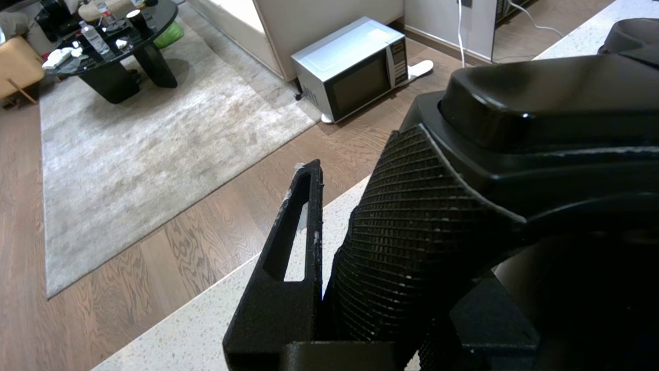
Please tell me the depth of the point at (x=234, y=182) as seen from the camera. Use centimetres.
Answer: Roughly 179.9 centimetres.
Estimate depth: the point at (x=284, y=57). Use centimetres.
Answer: It's about 183.3 centimetres away.
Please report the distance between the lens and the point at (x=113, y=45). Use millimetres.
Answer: It's roughly 2168 millimetres from the lens.
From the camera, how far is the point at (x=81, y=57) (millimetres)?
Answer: Close to 2194 millimetres.
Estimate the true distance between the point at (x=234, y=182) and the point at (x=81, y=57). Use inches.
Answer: It comes to 55.4 inches.
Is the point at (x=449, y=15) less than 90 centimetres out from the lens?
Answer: No.
